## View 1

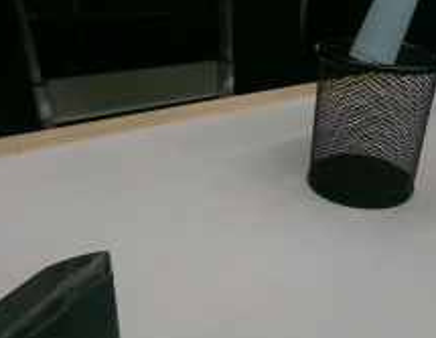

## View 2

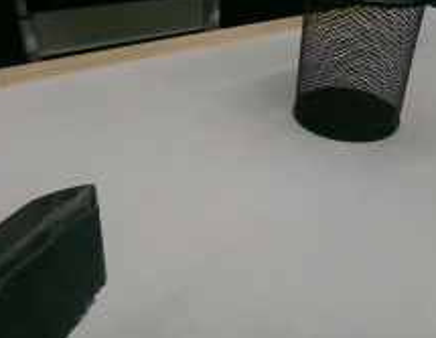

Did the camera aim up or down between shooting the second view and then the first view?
up
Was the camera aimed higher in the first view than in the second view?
yes
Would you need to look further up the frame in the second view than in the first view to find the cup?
yes
